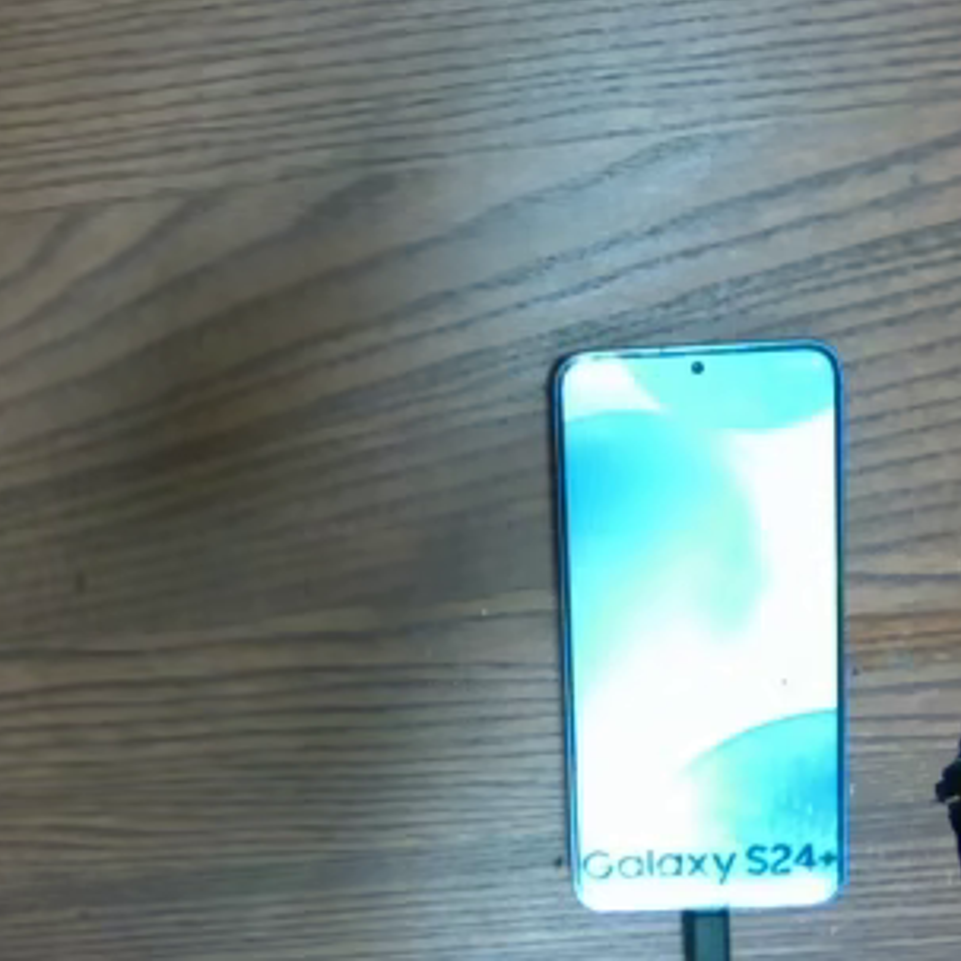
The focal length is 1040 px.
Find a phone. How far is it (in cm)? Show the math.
Pixel: (699, 426)
Edges: (566, 628), (839, 624)
Size in pixels = sqrt((839 - 566)^2 + (628 - 624)^2) = 273 px
Physical size: about 7.3 cm
Distance from the camera = focal length * physical size / size in pixels = 1040 * 7.3 / 273 = 27.8 cm
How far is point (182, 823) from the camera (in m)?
0.298
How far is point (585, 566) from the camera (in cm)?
27.8
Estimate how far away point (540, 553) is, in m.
0.286
